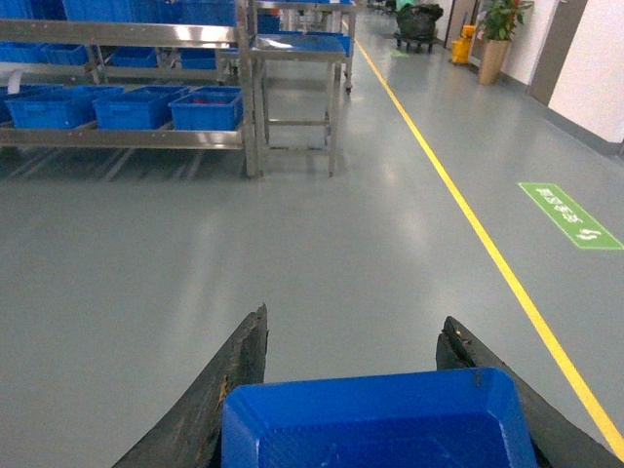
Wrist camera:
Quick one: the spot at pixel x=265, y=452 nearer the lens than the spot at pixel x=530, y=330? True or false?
true

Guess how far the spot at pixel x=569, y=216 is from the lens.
2.38 metres

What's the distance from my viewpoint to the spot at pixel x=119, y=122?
2.27 metres

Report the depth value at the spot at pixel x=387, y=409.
0.06 metres

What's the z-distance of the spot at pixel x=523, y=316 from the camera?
1.66 metres

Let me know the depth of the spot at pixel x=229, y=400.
0.06 metres

